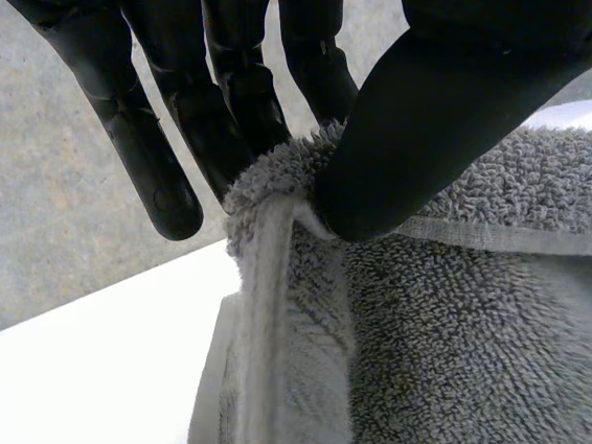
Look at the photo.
Question: I want to know how far pixel 209,234 is from the camera.
1. 0.256 metres
2. 1.070 metres
3. 0.665 metres
4. 0.413 metres
Answer: 3.

Question: Would you say pixel 165,388 or pixel 207,212 is farther from the camera?
1. pixel 207,212
2. pixel 165,388
Answer: 1.

Question: Verify: pixel 15,120 has smaller depth from the camera than pixel 106,361.
1. Yes
2. No
Answer: 2.

